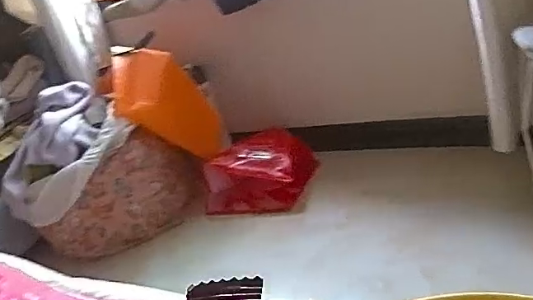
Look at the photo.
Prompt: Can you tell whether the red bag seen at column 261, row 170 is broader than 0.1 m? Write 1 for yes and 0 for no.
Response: 1

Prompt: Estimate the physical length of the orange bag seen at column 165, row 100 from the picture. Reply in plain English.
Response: The longest visible dimension of the orange bag seen at column 165, row 100 is 0.42 m.

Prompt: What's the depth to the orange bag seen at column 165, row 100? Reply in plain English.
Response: The range from the camera to the orange bag seen at column 165, row 100 is 1.52 m.

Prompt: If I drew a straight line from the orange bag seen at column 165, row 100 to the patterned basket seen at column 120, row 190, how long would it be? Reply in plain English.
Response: A string stretched from the orange bag seen at column 165, row 100 to the patterned basket would measure 0.31 m.

